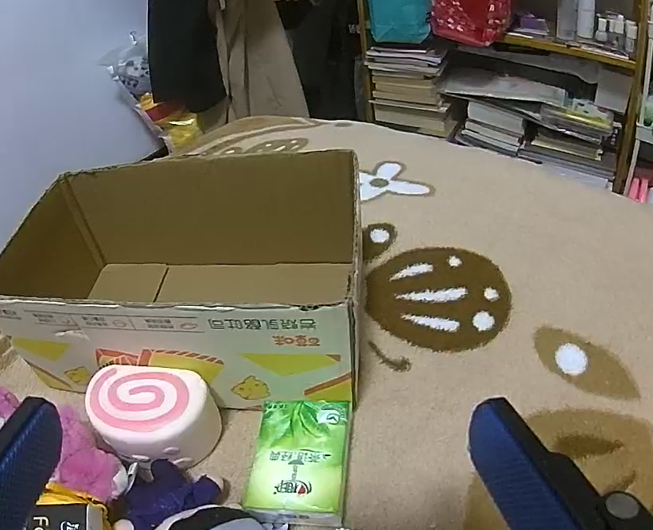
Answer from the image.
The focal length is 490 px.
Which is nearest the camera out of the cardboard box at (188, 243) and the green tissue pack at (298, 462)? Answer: the green tissue pack
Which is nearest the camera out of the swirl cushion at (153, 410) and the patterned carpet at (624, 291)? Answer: the swirl cushion
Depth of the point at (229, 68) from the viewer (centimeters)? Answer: ~118.1 centimeters
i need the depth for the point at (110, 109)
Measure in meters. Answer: ~1.242 meters
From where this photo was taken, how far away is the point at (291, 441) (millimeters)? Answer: ~268 millimeters
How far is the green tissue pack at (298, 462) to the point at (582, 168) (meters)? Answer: ~1.104 meters
